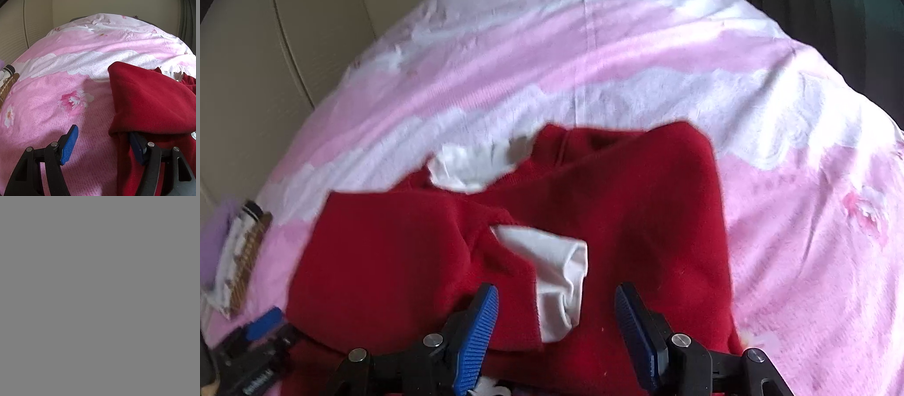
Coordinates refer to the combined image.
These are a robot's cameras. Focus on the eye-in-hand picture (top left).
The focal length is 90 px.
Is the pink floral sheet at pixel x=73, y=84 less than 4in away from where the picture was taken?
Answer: Nope
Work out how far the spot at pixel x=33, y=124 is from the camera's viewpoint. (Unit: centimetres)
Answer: 13.3cm
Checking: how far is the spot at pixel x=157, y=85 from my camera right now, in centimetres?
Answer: 13.7cm
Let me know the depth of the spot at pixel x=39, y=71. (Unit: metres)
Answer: 0.255m
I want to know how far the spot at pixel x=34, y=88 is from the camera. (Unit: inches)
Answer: 7.4in
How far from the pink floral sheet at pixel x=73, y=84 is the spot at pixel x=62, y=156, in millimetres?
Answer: 161mm
